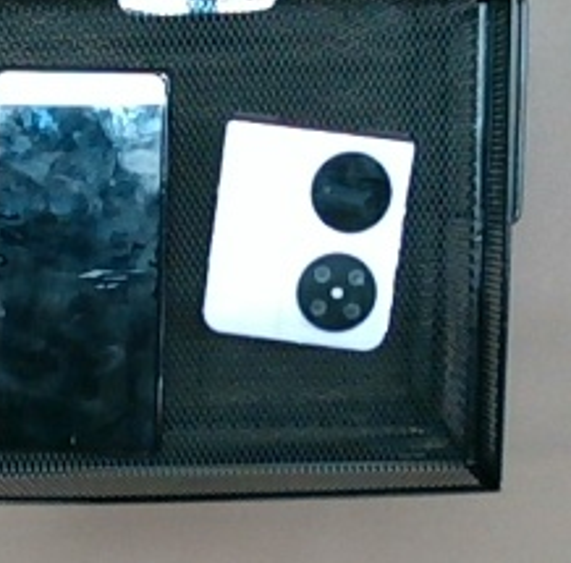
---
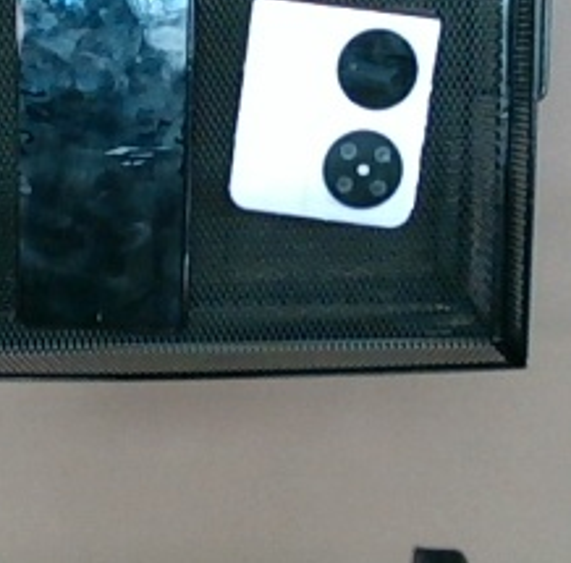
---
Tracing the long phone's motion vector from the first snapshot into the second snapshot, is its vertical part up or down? Up
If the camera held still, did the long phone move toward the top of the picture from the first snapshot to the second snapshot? Yes
